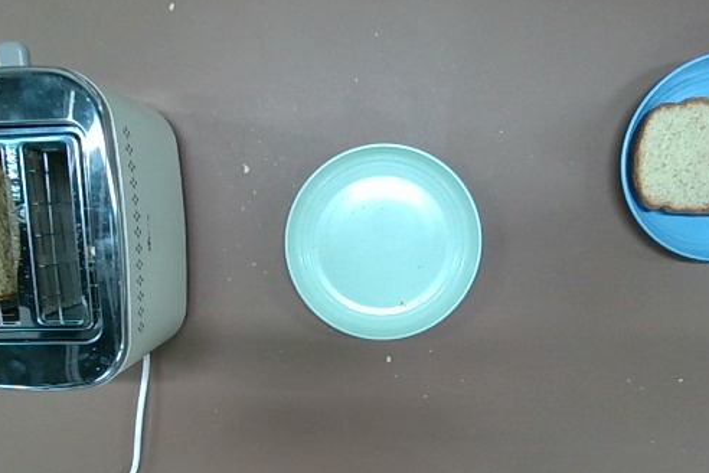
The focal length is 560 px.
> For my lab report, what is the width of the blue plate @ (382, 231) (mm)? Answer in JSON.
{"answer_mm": 198}
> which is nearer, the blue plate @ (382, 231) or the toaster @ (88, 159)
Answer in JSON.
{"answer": "toaster"}
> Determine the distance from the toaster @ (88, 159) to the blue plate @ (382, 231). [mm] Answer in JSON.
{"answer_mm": 294}
